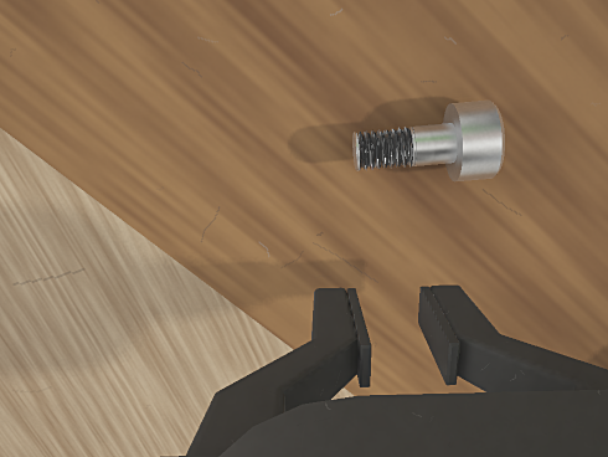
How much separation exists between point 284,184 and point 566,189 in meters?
0.076

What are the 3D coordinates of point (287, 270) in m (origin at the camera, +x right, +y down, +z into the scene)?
(-0.005, 0.012, 0.165)

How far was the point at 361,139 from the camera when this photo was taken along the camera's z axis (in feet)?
0.459

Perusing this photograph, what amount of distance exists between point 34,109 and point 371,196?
0.091 m

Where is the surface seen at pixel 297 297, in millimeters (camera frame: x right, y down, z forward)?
(-2, 20, 169)

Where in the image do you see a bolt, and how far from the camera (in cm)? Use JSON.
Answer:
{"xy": [451, 143], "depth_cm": 13.9}

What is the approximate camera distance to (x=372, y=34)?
142 millimetres

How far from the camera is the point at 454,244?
16.4 centimetres

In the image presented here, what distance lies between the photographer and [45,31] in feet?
0.459

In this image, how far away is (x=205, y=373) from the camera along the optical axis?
17.8 cm

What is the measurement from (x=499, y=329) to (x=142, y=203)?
0.362 ft

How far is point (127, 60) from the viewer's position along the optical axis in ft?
0.469

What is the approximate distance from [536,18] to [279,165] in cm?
7.2

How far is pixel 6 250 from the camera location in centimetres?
16.1

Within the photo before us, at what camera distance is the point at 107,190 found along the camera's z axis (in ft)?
0.510
